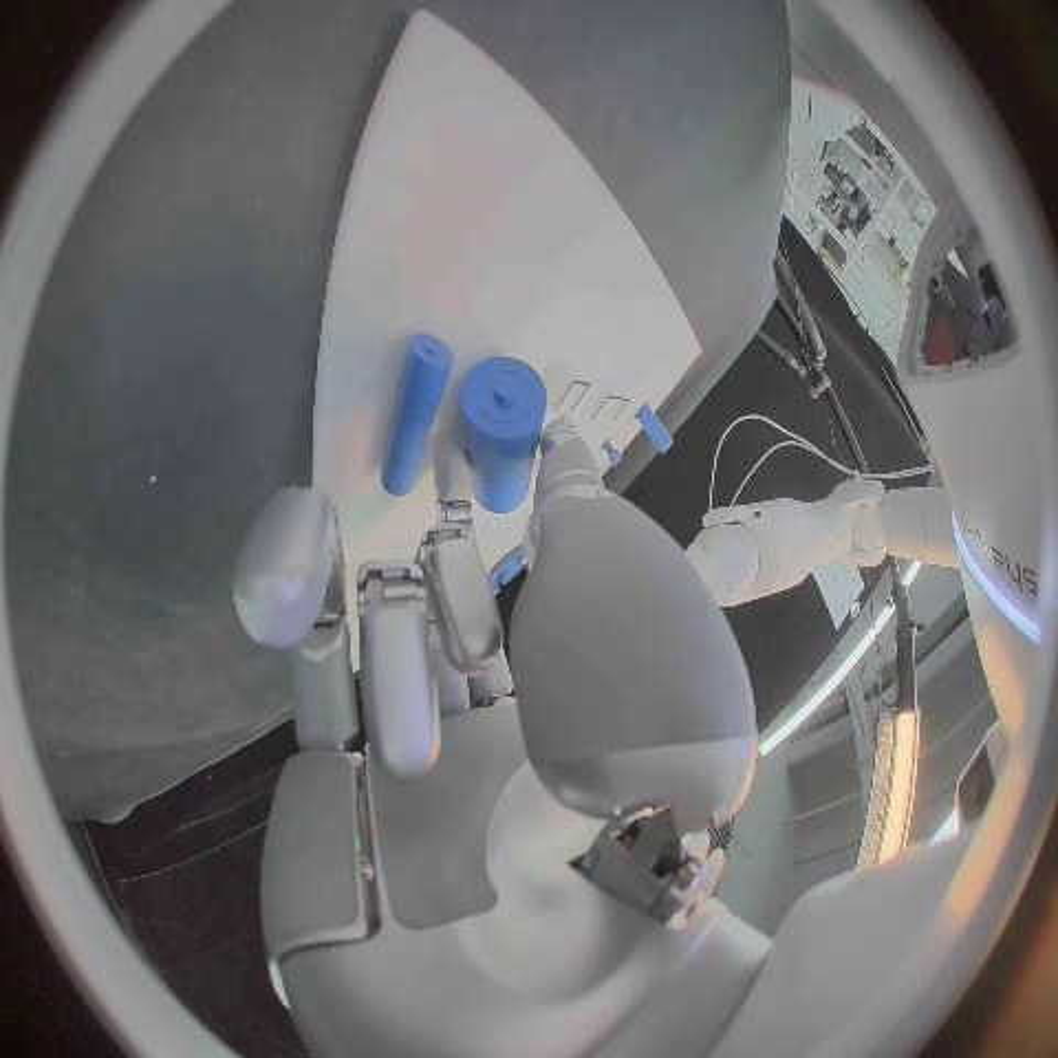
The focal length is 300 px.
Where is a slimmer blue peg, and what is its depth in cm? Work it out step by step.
Pixel: (413, 413)
Edge pixels: (392, 495), (435, 337)
Size in pixels = √((435 − 392)² + (495 − 337)²) = 164 px
True size ≈ 4.9 cm
Depth = focal length × true size ÷ size in pixels = 300 × 4.9 ÷ 164 = 9.0 cm
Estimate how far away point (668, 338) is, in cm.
20.6
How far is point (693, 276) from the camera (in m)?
0.158
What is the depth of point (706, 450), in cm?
66.4
